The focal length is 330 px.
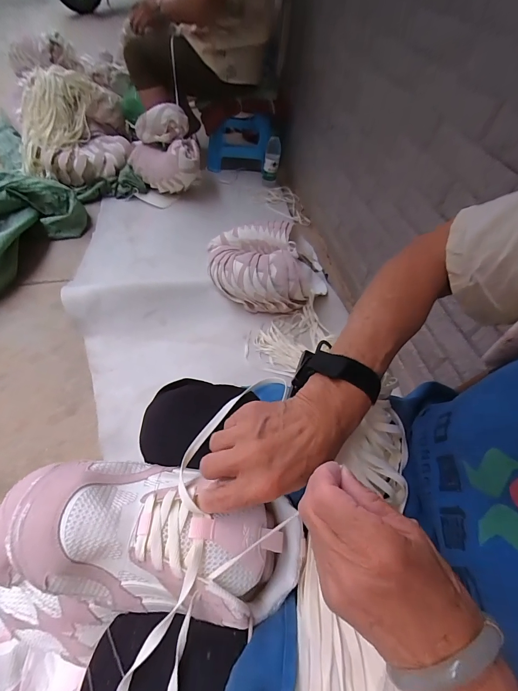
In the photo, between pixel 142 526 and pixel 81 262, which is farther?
pixel 81 262

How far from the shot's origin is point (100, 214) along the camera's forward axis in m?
1.289

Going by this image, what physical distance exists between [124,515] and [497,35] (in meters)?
0.888

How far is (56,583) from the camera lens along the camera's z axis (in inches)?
9.65

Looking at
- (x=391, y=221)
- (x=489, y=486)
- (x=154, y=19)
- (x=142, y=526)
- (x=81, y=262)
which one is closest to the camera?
(x=489, y=486)

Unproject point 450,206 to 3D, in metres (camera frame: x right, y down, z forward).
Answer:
(0.397, -0.287, 0.675)

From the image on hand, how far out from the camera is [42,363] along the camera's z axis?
36.16 inches

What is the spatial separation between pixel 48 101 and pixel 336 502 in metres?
1.826

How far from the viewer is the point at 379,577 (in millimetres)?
169

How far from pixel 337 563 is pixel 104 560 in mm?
189

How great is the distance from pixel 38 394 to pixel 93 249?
0.577 m

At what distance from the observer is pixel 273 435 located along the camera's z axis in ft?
0.816

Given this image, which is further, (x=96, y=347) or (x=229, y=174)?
(x=229, y=174)

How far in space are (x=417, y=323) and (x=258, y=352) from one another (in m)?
0.654

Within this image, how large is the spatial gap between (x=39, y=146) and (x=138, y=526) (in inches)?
65.33

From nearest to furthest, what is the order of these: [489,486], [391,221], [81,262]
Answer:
1. [489,486]
2. [391,221]
3. [81,262]

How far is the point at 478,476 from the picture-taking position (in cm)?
24.5

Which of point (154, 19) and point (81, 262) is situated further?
point (154, 19)

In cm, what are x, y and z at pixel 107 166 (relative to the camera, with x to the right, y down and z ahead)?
(-67.7, -79.9, 145.3)

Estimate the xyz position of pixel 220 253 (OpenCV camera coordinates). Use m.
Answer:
(-0.119, -0.284, 1.008)

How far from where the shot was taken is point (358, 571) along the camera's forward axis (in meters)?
0.174

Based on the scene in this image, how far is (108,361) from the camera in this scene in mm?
896

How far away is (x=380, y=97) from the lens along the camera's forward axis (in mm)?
765
